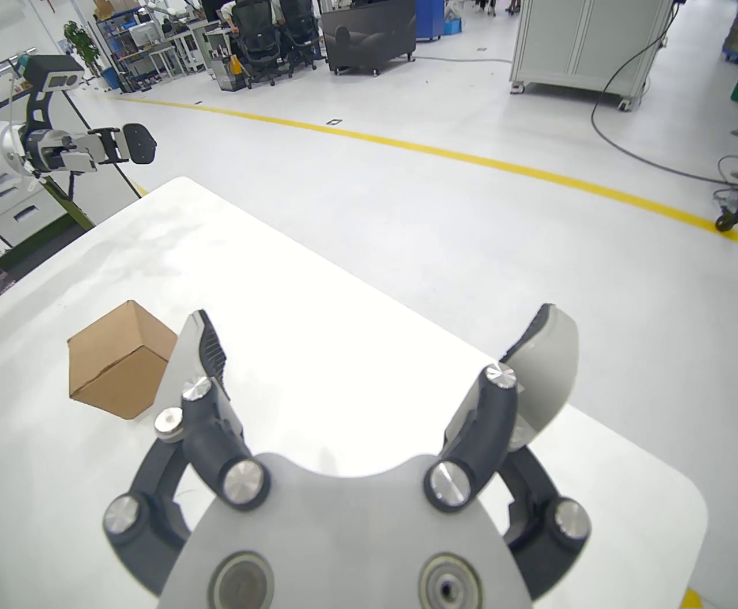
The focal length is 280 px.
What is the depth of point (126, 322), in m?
0.286
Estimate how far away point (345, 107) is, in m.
2.455
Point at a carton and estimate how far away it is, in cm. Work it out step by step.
Location: (117, 361)
Opposite edges: (96, 407), (137, 303)
Apparent span = √((137 - 96)² + (407 - 303)²) = 112 px
Real span ≈ 11.3 cm
Depth = focal length × real span / apparent span = 280 × 11.3 / 112 = 28.2 cm
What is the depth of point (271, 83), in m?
3.088
